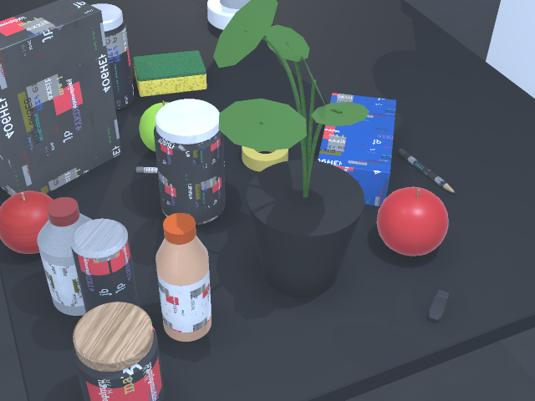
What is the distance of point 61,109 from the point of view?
2.834 feet

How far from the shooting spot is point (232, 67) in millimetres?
1162

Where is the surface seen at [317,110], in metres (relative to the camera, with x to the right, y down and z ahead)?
(0.045, -0.081, 0.643)

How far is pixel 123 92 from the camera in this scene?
1.04m

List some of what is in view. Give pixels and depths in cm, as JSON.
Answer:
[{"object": "box", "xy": [363, 145], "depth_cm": 90.8}, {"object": "plug", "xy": [438, 306], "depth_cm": 76.9}]

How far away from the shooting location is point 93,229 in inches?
26.24

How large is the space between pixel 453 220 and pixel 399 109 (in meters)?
0.25

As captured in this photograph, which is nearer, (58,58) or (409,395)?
(58,58)

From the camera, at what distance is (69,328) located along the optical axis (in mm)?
746

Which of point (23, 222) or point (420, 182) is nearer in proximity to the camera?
point (23, 222)

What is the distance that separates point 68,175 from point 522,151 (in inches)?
24.58

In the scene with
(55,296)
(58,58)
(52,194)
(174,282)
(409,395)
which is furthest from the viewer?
(409,395)

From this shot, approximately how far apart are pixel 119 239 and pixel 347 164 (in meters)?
0.33

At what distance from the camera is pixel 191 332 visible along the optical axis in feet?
2.38

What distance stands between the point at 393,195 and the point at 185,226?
0.898 feet

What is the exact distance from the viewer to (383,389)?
1.53 m

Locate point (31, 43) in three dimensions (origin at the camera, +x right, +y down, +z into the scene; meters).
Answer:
(-0.263, -0.175, 0.790)

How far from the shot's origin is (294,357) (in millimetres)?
723
